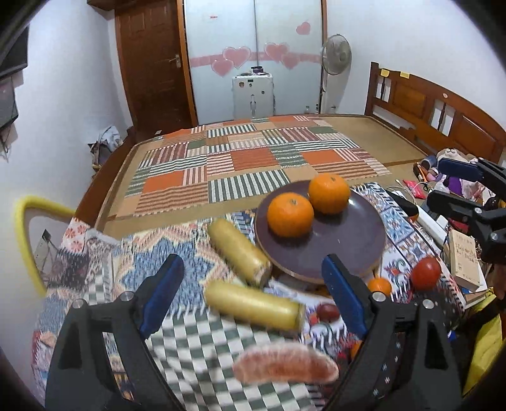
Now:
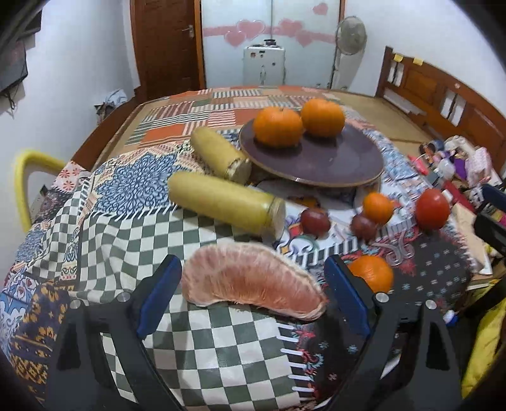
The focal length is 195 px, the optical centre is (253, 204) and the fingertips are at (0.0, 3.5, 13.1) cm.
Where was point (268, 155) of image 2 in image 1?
[283, 246]
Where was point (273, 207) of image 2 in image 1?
[299, 316]
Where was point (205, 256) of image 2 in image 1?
[253, 357]
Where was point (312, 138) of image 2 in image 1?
[321, 215]
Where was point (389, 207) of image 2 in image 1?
[389, 284]
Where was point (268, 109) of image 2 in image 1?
[280, 197]
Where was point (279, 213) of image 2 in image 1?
[303, 315]
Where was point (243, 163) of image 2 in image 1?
[267, 269]
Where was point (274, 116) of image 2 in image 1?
[288, 212]
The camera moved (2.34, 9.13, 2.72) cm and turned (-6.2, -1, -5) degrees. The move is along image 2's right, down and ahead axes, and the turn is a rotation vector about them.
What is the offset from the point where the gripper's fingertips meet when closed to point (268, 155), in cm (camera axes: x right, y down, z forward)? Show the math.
Match in image 1: (283, 246)
Lens distortion: small
Without the rotation = (283, 246) rotated by (6.2, 1, 5) degrees = (283, 227)
Parallax in y = 227 - 155 = 72 px
Pixels from centre = 227 - 204 = 23 px
Depth = (focal length * move down - pixels from centre * move ahead) / parallax = (195 * 9.13 - 23 * 2.72) / 72 = (1780.35 - 62.56) / 72 = 1717.79 / 72 = 23.9 cm
Right of the camera: about 1.9 cm
Down from the camera: about -6.2 cm
Offset = (right, down, depth) - fingertips = (1.9, -6.2, 23.9) - (0.0, 3.5, 13.1) = (1.9, -9.7, 10.8) cm
Between the fingers? no
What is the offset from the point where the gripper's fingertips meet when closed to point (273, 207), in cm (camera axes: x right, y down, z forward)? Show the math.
Match in image 1: (299, 316)
Lens distortion: too large to triangulate
Depth: about 14.5 cm
Right of the camera = (x - centre x) * depth / focal length = (273 - 253) * 14.5 / 195 = 1.5 cm
Down from the camera = (y - centre y) * depth / focal length = (207 - 204) * 14.5 / 195 = 0.2 cm
Offset = (right, down, depth) - fingertips = (1.5, 0.2, 14.5) - (0.0, 3.5, 13.1) = (1.5, -3.3, 1.4) cm
Between the fingers? no
